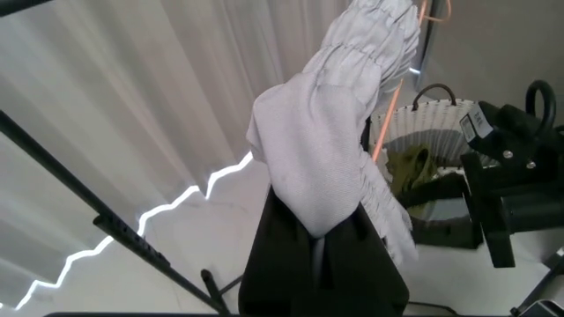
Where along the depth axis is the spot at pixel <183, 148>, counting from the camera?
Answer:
about 137 centimetres
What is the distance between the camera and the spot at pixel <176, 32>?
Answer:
about 104 centimetres
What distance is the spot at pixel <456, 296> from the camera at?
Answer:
about 100 centimetres
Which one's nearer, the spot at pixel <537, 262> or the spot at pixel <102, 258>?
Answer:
the spot at pixel <537, 262>
